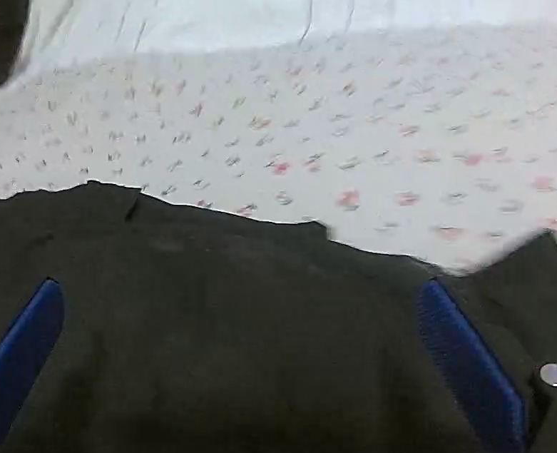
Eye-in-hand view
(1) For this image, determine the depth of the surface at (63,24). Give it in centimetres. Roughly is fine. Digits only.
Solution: 57
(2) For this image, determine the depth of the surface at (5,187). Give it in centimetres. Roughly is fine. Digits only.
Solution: 39
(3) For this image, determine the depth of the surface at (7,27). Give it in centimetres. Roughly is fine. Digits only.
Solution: 50
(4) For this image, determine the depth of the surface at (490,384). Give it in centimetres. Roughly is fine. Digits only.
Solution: 8
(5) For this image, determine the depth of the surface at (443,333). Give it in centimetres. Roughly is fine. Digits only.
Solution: 11
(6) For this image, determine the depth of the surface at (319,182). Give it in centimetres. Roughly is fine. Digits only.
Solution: 34
